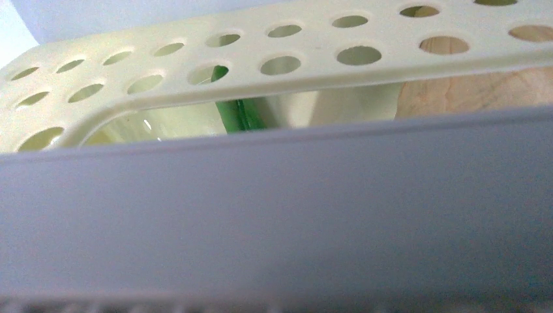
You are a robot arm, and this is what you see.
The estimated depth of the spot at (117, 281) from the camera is 3.1 cm.
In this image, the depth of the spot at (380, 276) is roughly 3.2 cm.
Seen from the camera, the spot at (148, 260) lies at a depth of 3.3 cm.
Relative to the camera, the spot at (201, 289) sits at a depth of 3.1 cm.
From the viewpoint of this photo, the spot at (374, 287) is 3.1 cm away.
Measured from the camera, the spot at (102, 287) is 3.1 cm away.
